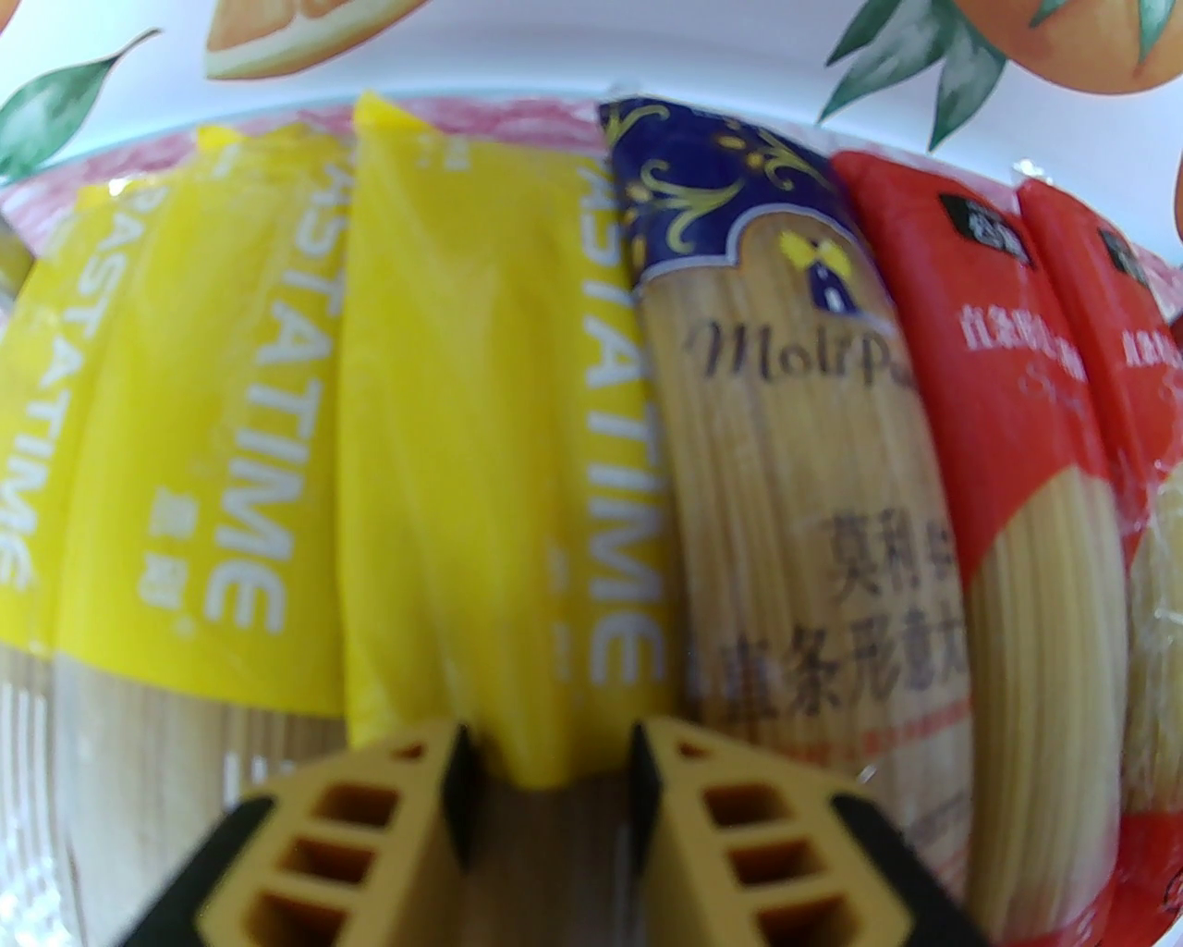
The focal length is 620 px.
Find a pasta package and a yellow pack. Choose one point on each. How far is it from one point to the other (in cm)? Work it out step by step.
Pasta package: at (827, 620), depth ≈ 9.4 cm
Yellow pack: at (506, 573), depth ≈ 9.8 cm
Offset in the image plane ≈ 5.4 cm
Depth offset = 9.8 - 9.4 = 0.4 cm
Distance = √(offset in the image plane² + depth offset²) = √(5.4² + 0.4²) = 5.4 cm
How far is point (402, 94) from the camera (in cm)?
29.5
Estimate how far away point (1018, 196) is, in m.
0.15
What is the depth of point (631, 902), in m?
0.08
